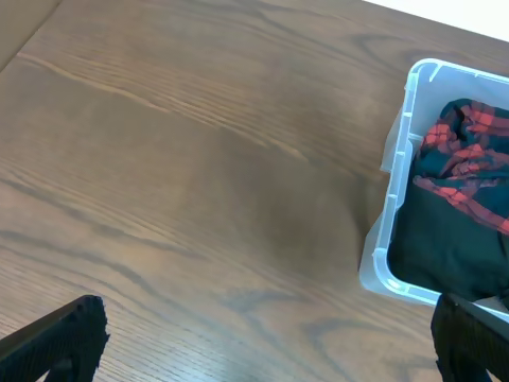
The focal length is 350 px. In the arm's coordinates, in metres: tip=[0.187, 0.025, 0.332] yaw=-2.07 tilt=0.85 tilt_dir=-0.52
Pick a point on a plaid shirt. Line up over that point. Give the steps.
Plaid shirt: pixel (508, 162)
Going straight down, the gripper lands at: (250, 329)
Error right in the picture ≈ 0.291 m
Error up in the picture ≈ 0.179 m
Picture right, in the arm's axes = (cos(yaw), sin(yaw)) = (cos(-2.07), sin(-2.07)) = (-0.479, -0.878)
Picture up, in the arm's axes = (-sin(yaw), cos(yaw)) = (0.878, -0.479)
Move = error right * picture right + error up * picture up = 0.291 * (-0.479, -0.878) + 0.179 * (0.878, -0.479) = (0.018, -0.341) m
Goal = tip + move = (0.187, 0.025) + (0.018, -0.341) = (0.205, -0.316) m
Length of the move = sqrt(0.018^2 + (-0.341)^2) = 0.341 m
Lined up to begin with (within 0.02 m)? 0.341 >= 0.02, so no
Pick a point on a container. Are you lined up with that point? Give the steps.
Container: pixel (442, 81)
Going straight down, the gripper lands at: (250, 329)
Error right in the picture ≈ 0.226 m
Error up in the picture ≈ 0.281 m
Picture right, in the arm's axes = (cos(yaw), sin(yaw)) = (cos(-2.07), sin(-2.07)) = (-0.479, -0.878)
Picture up, in the arm's axes = (-sin(yaw), cos(yaw)) = (0.878, -0.479)
Move = error right * picture right + error up * picture up = 0.226 * (-0.479, -0.878) + 0.281 * (0.878, -0.479) = (0.138, -0.333) m
Goal = tip + move = (0.187, 0.025) + (0.138, -0.333) = (0.325, -0.308) m
Length of the move = sqrt(0.138^2 + (-0.333)^2) = 0.360 m
Lined up (within 0.02 m)? 0.360 >= 0.02, so no
